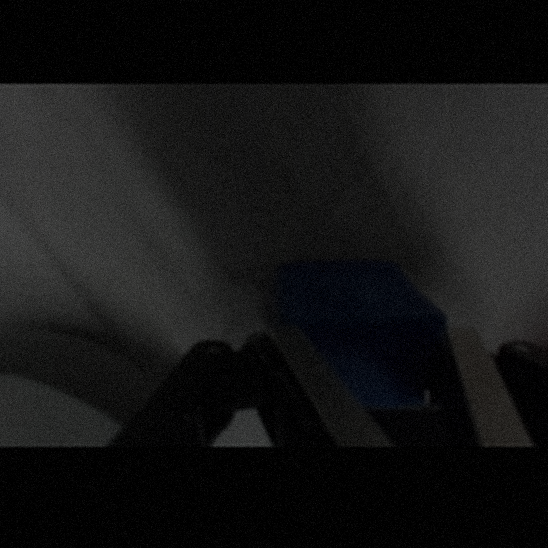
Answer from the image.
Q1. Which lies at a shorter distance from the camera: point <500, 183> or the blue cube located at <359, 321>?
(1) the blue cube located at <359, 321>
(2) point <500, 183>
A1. (1) the blue cube located at <359, 321>

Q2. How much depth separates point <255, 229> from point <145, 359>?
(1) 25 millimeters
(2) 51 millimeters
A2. (1) 25 millimeters

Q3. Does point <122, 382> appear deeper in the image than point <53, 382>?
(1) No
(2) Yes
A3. (2) Yes

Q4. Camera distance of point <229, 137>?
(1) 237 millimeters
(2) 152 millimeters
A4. (2) 152 millimeters

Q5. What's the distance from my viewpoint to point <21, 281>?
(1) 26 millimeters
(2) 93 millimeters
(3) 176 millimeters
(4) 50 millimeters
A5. (3) 176 millimeters

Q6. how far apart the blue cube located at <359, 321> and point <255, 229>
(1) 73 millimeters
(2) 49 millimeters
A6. (1) 73 millimeters

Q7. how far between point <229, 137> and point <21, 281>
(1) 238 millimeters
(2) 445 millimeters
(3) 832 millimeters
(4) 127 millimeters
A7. (4) 127 millimeters

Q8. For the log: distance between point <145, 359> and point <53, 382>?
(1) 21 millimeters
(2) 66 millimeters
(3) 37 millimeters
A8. (2) 66 millimeters

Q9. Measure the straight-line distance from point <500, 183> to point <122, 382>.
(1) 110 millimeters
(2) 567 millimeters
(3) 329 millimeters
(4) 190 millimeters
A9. (4) 190 millimeters

